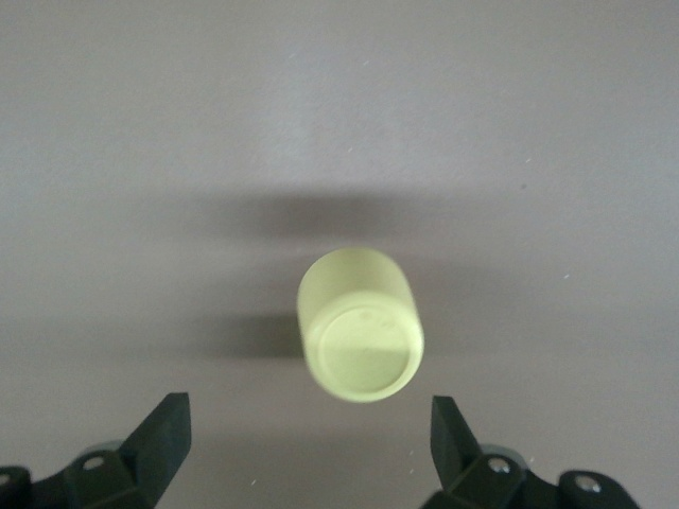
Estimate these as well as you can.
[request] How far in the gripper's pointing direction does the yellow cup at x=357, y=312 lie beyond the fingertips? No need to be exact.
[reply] 3 cm.
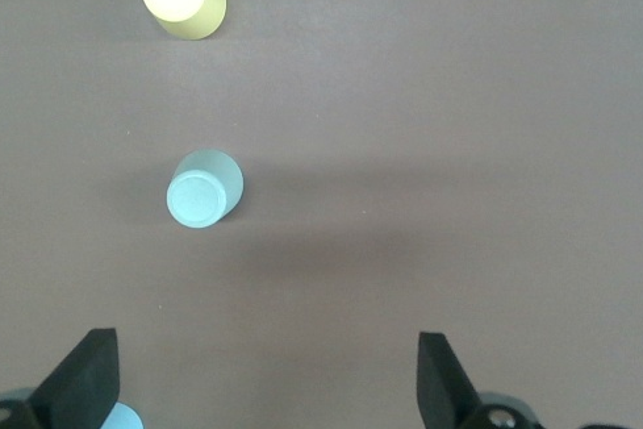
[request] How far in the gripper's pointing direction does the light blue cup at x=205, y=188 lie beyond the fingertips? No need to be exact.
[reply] 31 cm.
